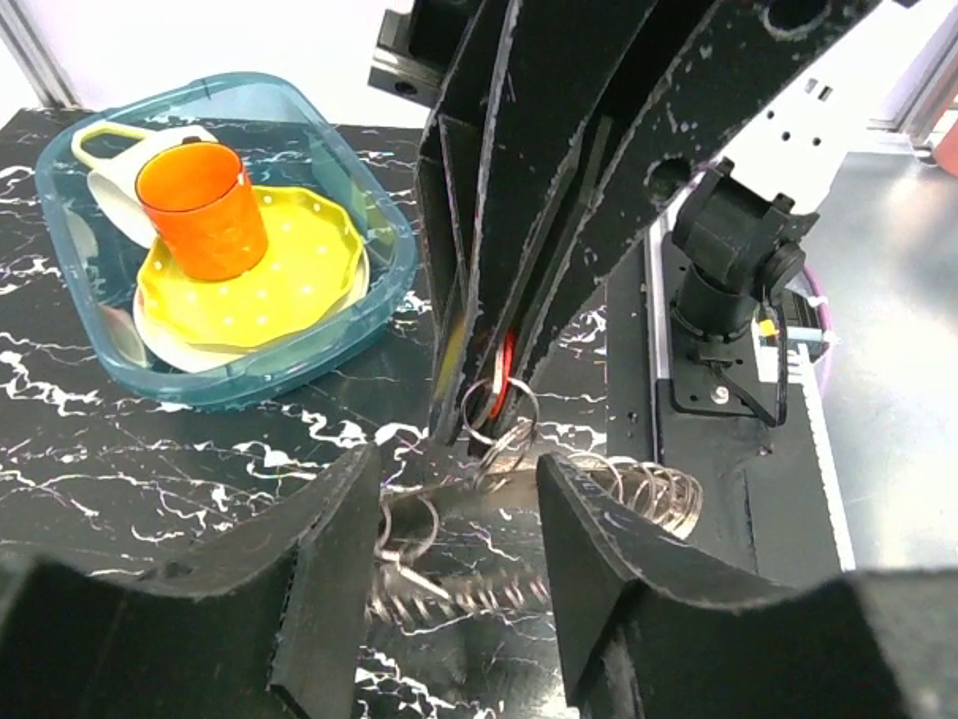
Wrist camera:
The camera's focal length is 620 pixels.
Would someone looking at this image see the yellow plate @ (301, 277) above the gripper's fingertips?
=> Yes
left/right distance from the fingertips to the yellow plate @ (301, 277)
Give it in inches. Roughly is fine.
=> Left by 6 inches
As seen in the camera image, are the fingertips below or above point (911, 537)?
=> Above
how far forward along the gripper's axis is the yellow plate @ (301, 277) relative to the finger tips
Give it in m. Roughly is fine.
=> Approx. 0.35 metres
